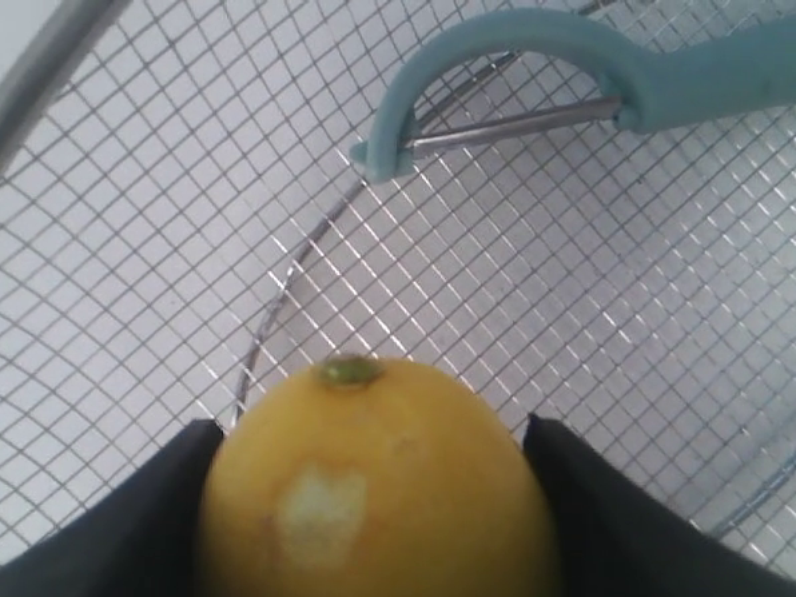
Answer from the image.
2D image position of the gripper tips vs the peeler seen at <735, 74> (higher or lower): lower
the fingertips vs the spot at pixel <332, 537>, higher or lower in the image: higher
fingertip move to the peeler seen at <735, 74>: right: 8.5 centimetres / up: 6.5 centimetres / forward: 6.4 centimetres
